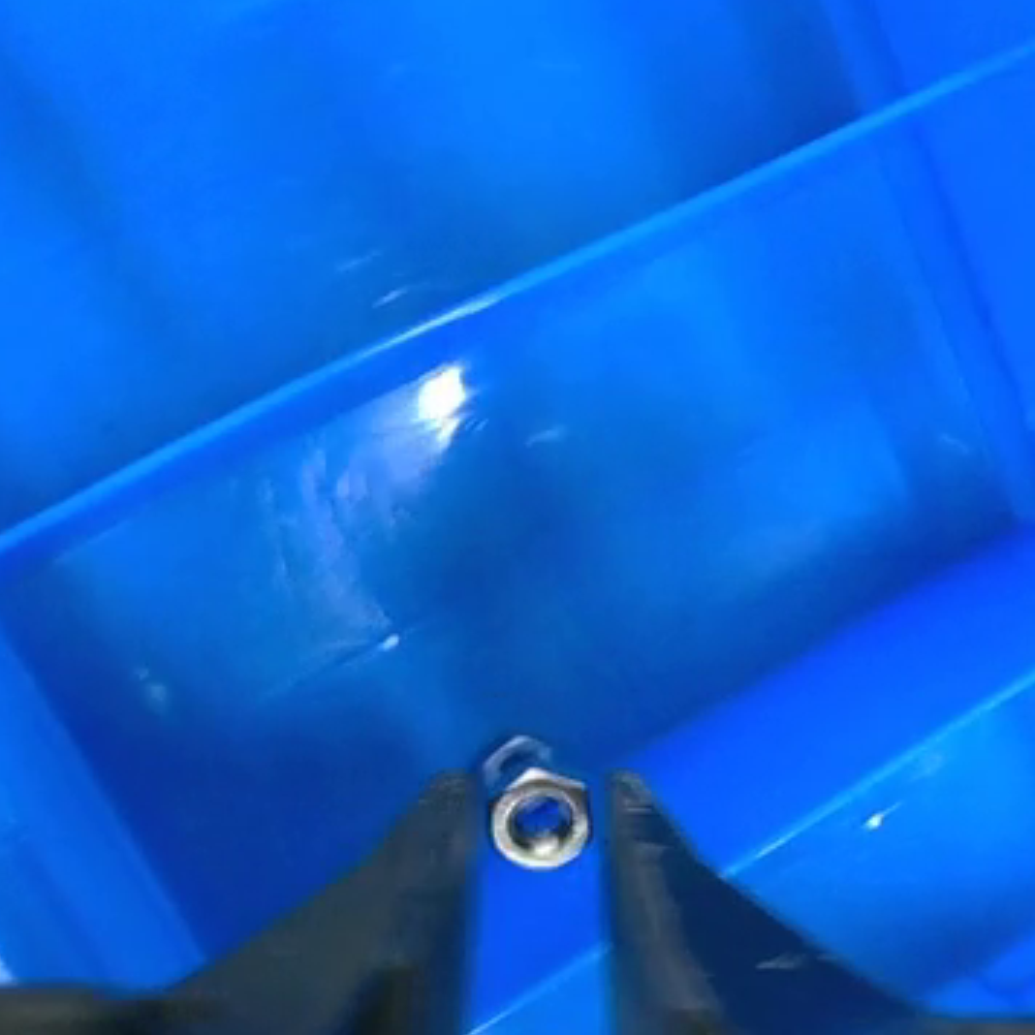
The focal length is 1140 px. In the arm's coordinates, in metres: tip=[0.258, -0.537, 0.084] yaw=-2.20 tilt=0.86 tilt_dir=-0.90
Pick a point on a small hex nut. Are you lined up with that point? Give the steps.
Small hex nut: pixel (542, 812)
Going straight down, the gripper lands at: (528, 796)
Gap right in the picture: about 0.002 m
Gap up in the picture: about -0.003 m
Picture right, in the arm's axes = (cos(yaw), sin(yaw)) = (cos(-2.20), sin(-2.20)) = (-0.589, -0.808)
Picture up, in the arm's axes = (-sin(yaw), cos(yaw)) = (0.808, -0.589)
Move = gap right * picture right + gap up * picture up = 0.002 * (-0.589, -0.808) + (-0.003) * (0.808, -0.589) = (-0.004, 0.000) m
Target = tip + move = (0.258, -0.537) + (-0.004, 0.000) = (0.254, -0.537) m
Length of the move = sqrt((-0.004)^2 + 0.000^2) = 0.004 m
Lined up (within 0.02 m)? 0.004 < 0.02, so yes
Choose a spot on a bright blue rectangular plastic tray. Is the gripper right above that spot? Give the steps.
Bright blue rectangular plastic tray: pixel (178, 396)
Going straight down, the gripper lands at: (528, 796)
Gap right in the picture: about -0.044 m
Gap up in the picture: about 0.059 m
Picture right, in the arm's axes = (cos(yaw), sin(yaw)) = (cos(-2.20), sin(-2.20)) = (-0.589, -0.808)
Picture up, in the arm's axes = (-sin(yaw), cos(yaw)) = (0.808, -0.589)
Move = gap right * picture right + gap up * picture up = -0.044 * (-0.589, -0.808) + 0.059 * (0.808, -0.589) = (0.074, 0.001) m
Target = tip + move = (0.258, -0.537) + (0.074, 0.001) = (0.332, -0.536) m
Length of the move = sqrt(0.074^2 + 0.001^2) = 0.074 m
Lined up (within 0.02 m)? 0.074 >= 0.02, so no
